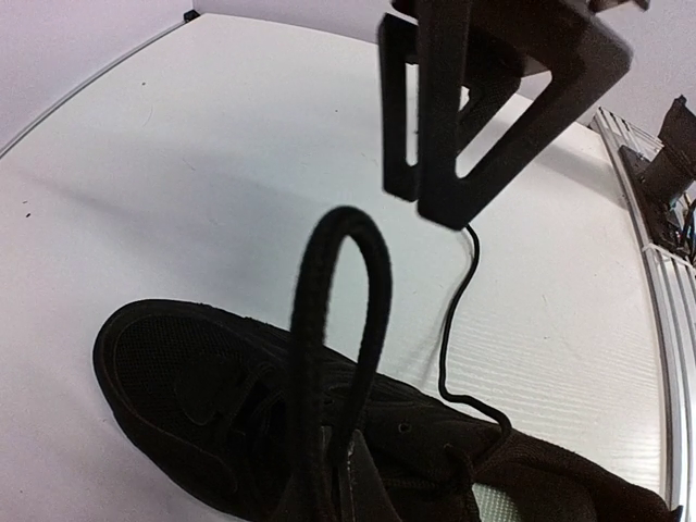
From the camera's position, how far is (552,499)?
11.9 centimetres

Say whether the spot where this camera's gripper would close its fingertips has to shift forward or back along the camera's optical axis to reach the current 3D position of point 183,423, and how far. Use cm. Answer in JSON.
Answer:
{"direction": "forward", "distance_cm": 3.1}

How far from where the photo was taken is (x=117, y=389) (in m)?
0.13

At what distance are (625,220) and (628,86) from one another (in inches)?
10.81

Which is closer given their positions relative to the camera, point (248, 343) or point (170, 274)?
point (248, 343)

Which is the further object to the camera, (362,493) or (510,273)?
(510,273)

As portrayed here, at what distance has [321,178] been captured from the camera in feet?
1.01

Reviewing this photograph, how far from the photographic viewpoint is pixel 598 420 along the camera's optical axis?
209 mm

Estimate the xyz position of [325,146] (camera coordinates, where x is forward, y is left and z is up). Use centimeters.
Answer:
(33.7, 1.2, 10.1)

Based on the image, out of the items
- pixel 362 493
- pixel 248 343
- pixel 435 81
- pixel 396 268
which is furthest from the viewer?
pixel 396 268

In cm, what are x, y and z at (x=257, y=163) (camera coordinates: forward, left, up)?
(31.1, 7.1, 7.9)

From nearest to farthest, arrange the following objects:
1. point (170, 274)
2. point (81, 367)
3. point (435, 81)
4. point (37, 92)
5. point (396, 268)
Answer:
point (435, 81), point (81, 367), point (170, 274), point (396, 268), point (37, 92)

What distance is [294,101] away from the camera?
0.38m

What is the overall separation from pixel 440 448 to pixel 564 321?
217 millimetres

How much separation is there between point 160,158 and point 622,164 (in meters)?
0.58

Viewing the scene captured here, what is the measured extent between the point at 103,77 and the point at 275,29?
270 millimetres

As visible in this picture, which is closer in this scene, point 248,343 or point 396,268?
point 248,343

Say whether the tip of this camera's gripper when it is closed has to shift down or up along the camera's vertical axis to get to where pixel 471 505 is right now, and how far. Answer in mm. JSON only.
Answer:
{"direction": "down", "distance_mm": 29}

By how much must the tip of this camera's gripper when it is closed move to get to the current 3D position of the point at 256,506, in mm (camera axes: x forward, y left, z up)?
(20, 31, -42)

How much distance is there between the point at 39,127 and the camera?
1.033ft

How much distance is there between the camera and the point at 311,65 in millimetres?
435

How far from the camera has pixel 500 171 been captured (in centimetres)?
9.8

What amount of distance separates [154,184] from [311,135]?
15.3cm

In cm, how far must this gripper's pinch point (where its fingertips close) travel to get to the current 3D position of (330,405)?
3.2

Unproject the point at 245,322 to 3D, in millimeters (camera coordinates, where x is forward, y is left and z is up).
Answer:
(173, 45, -33)

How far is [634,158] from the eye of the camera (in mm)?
418

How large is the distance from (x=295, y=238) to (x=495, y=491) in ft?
0.68
